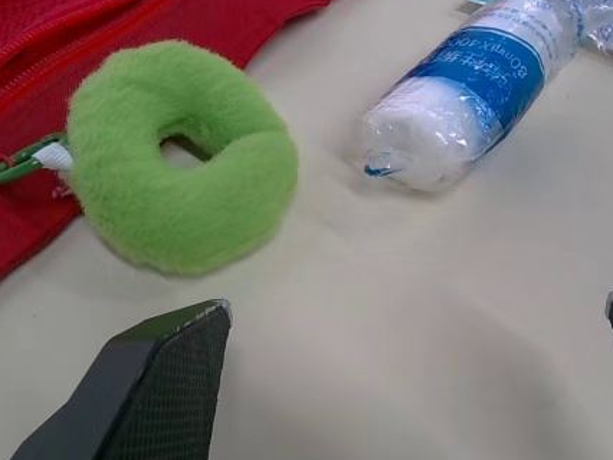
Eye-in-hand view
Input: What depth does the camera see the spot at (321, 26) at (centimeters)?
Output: 19.4cm
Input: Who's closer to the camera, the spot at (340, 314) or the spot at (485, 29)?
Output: the spot at (340, 314)
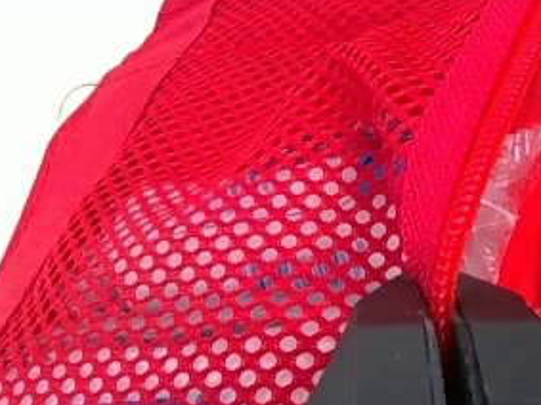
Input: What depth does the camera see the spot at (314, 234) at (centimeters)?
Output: 12.3cm
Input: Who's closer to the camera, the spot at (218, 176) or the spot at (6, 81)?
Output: the spot at (218, 176)
